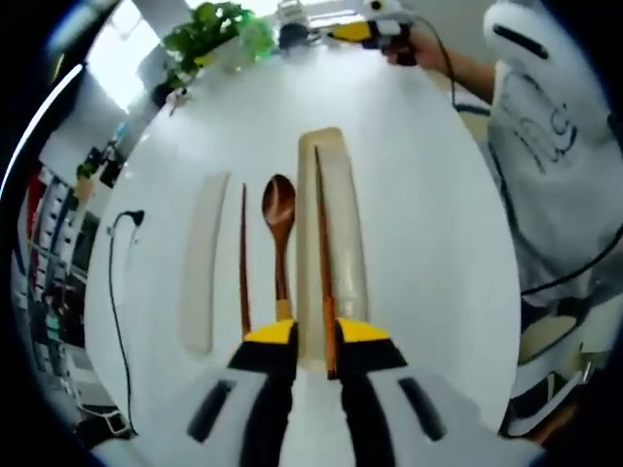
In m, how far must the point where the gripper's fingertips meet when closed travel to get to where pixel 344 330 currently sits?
0.034

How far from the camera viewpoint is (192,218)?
0.255 metres

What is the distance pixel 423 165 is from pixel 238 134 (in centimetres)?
29.4

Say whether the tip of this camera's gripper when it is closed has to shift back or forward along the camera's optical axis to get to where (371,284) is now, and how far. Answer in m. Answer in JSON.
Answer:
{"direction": "forward", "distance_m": 0.037}

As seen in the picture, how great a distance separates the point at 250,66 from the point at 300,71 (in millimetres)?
306

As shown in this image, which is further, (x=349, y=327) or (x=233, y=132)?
(x=233, y=132)

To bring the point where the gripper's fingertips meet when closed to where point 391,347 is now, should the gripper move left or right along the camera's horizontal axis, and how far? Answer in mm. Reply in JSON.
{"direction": "right", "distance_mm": 37}

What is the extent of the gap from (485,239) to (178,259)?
1.193ft

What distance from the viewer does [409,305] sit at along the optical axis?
0.145 meters

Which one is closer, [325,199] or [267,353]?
[267,353]

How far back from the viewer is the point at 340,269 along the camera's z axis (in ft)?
0.557

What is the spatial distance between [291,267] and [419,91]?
322 millimetres

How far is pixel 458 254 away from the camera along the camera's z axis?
0.147 m

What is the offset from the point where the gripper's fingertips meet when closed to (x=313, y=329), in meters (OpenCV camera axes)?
(0.000, 0.032, 0.032)

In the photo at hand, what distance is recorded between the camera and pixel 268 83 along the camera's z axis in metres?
0.376

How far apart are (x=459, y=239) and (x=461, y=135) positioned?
14.6 cm

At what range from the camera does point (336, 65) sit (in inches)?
13.18

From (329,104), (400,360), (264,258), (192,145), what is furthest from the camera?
(192,145)

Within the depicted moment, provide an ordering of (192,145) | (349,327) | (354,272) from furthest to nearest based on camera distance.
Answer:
(192,145)
(354,272)
(349,327)

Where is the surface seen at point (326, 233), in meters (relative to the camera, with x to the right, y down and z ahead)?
(0.009, 0.002, 0.185)

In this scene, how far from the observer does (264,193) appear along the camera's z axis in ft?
0.706

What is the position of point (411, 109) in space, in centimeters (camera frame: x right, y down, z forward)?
(13.2, -17.1, 22.6)

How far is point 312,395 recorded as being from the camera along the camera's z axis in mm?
134

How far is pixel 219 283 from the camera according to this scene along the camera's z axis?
0.202m

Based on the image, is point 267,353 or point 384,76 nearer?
point 267,353

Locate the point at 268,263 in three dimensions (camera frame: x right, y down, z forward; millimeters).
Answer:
(-48, 32, 195)

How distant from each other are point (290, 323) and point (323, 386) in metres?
0.089
